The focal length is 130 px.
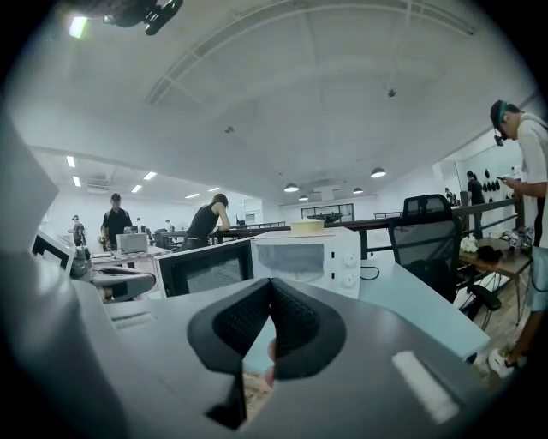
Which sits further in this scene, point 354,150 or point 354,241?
point 354,150

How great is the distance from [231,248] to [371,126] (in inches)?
162.95

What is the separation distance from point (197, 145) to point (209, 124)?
0.56 metres

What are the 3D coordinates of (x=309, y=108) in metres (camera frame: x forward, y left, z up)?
(2.326, -0.806, 2.382)

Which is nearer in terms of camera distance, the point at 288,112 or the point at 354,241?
the point at 354,241

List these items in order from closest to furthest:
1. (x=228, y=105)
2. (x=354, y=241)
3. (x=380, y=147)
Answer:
(x=354, y=241) → (x=228, y=105) → (x=380, y=147)

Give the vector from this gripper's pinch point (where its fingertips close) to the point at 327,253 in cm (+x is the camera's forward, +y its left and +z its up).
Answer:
(38.3, -22.6, -9.6)

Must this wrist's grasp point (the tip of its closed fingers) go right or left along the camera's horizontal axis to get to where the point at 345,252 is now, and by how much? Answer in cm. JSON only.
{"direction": "right", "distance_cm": 27.7}

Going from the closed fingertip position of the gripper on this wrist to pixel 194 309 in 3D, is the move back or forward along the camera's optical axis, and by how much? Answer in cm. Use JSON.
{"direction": "back", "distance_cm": 5.1}

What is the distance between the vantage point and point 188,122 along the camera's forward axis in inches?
85.26

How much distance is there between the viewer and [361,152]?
3400mm

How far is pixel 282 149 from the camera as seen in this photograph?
3610 mm

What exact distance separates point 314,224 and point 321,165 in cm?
434.5

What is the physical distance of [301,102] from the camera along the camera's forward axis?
7.197 feet

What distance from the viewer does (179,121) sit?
2.03 meters

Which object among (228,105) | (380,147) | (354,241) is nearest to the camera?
(354,241)

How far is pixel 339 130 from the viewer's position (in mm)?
2816

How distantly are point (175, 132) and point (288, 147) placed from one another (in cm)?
292.6

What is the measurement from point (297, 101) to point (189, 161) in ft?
9.21

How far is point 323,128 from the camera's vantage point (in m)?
2.81

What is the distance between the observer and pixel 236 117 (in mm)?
2502

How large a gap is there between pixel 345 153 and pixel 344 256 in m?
4.33

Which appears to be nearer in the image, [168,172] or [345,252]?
[345,252]

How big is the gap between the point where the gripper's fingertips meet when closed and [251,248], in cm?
51.7

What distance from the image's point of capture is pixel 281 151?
3681 millimetres

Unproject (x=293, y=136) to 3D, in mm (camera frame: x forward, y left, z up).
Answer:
(3150, -543, 2137)

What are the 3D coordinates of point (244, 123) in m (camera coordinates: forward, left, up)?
(2.666, 0.681, 2.220)
